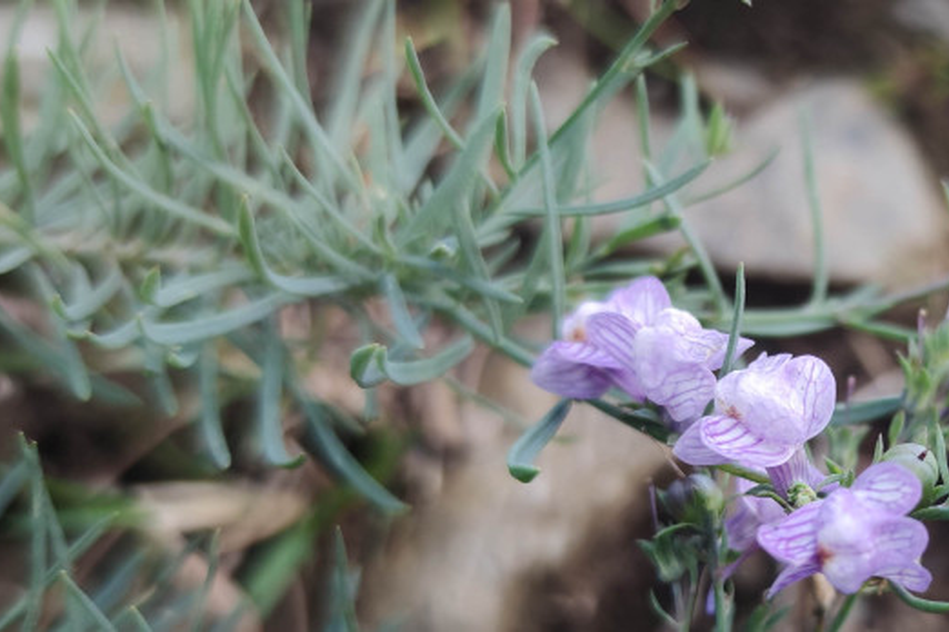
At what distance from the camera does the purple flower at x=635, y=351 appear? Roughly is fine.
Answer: It's roughly 11 centimeters from the lens.
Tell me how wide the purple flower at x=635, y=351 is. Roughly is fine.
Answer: 1 centimeter
